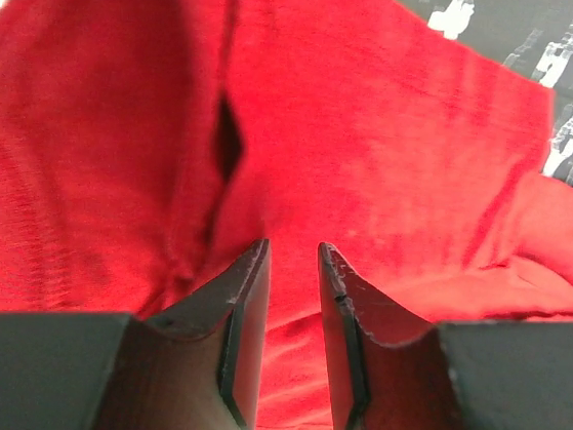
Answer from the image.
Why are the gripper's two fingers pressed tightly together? They aren't; there's a gap between them.
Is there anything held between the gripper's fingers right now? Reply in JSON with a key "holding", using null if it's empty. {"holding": null}
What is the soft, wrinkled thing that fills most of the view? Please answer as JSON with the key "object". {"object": "cloth"}
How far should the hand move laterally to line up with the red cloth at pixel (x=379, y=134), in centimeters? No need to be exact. Right by 3 cm.
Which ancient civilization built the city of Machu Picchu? The Inca
